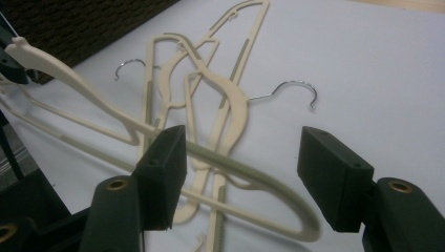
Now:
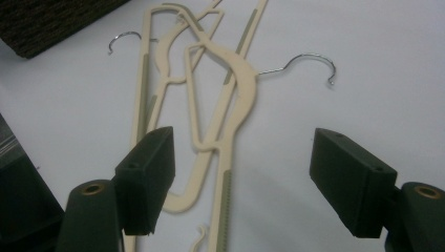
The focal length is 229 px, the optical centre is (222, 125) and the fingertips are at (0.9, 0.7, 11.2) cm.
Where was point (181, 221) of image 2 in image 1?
[182, 231]
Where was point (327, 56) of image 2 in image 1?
[310, 82]
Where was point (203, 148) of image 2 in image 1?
[200, 166]
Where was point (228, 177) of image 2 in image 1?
[222, 192]
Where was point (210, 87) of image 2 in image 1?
[207, 112]
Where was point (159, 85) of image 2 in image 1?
[161, 109]
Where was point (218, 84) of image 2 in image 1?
[214, 108]
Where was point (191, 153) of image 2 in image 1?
[191, 171]
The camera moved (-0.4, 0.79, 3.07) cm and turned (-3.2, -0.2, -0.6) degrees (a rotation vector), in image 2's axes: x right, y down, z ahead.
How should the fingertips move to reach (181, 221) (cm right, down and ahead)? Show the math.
Match in image 1: (182, 231)
Lens distortion: small
With the camera's turn undone = (182, 231) rotated by (3.2, 0.2, 0.6) degrees = (183, 215)
Parallax in y = 215 − 221 = -6 px, too small to triangulate
Depth by eye ≈ 17.0 cm
Right of the camera = (x − centre x) × depth / focal length = (181 − 222) × 17.0 / 229 = -3.0 cm
Down from the camera = (y − centre y) × depth / focal length = (221 − 125) × 17.0 / 229 = 7.1 cm
From the fingertips = (right, down, depth) − fingertips = (-3.0, 7.1, 17.0) − (0.9, 0.7, 11.2) = (-3.9, 6.4, 5.8) cm
If I closed now, would that point be between the fingertips? no
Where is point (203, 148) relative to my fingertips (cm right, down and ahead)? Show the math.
Match in image 1: (200, 166)
Lens distortion: small
With the camera's turn undone = (200, 166) rotated by (3.2, 0.2, 0.6) degrees = (201, 153)
Parallax in y = 153 − 148 = 5 px, too small to triangulate
Depth by eye ≈ 20.0 cm
Right of the camera = (x − centre x) × depth / focal length = (203 − 222) × 20.0 / 229 = -1.7 cm
Down from the camera = (y − centre y) × depth / focal length = (148 − 125) × 20.0 / 229 = 2.0 cm
From the fingertips = (right, down, depth) − fingertips = (-1.7, 2.0, 20.0) − (0.9, 0.7, 11.2) = (-2.6, 1.3, 8.8) cm
If I closed now, would that point be between the fingertips? no
